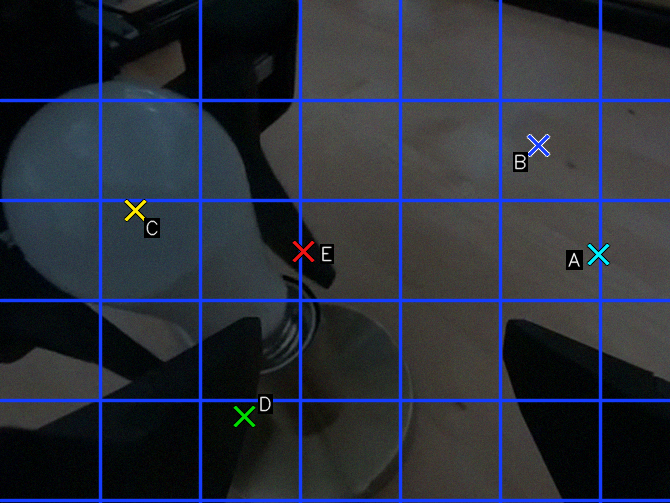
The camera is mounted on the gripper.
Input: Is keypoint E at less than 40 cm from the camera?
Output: Yes.
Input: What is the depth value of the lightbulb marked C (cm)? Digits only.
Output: 9.2
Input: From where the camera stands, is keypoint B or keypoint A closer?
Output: keypoint A
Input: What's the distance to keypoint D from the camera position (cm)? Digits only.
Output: 8.8
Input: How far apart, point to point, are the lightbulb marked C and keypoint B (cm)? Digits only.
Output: 28.1
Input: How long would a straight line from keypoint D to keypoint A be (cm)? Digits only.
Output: 22.1
